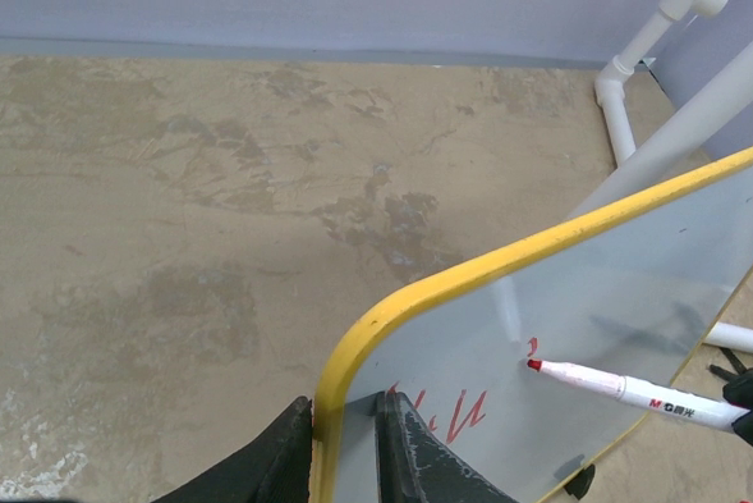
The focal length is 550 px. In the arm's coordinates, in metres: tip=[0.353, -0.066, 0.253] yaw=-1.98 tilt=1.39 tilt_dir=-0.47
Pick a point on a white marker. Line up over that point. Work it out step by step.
White marker: pixel (638, 393)
Where the gripper would land: (352, 402)
Error right in the image ≈ 0.117 m
Error up in the image ≈ 0.025 m
Image right, in the arm's axes = (cos(yaw), sin(yaw)) = (cos(-1.98), sin(-1.98)) = (-0.398, -0.917)
Image up, in the arm's axes = (-sin(yaw), cos(yaw)) = (0.917, -0.398)
Move = error right * image right + error up * image up = 0.117 * (-0.398, -0.917) + 0.025 * (0.917, -0.398) = (-0.024, -0.117) m
Target = tip + move = (0.353, -0.066) + (-0.024, -0.117) = (0.329, -0.183) m
Length of the move = sqrt((-0.024)^2 + (-0.117)^2) = 0.119 m
Already lined up (within 0.02 m)? 0.119 >= 0.02, so no
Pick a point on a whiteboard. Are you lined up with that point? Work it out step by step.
Whiteboard: pixel (605, 293)
Where the gripper would land: (352, 402)
Error right in the image ≈ 0.104 m
Error up in the image ≈ 0.062 m
Image right, in the arm's axes = (cos(yaw), sin(yaw)) = (cos(-1.98), sin(-1.98)) = (-0.398, -0.917)
Image up, in the arm's axes = (-sin(yaw), cos(yaw)) = (0.917, -0.398)
Move = error right * image right + error up * image up = 0.104 * (-0.398, -0.917) + 0.062 * (0.917, -0.398) = (0.015, -0.120) m
Target = tip + move = (0.353, -0.066) + (0.015, -0.120) = (0.368, -0.186) m
Length of the move = sqrt(0.015^2 + (-0.120)^2) = 0.121 m
Lined up (within 0.02 m)? 0.121 >= 0.02, so no
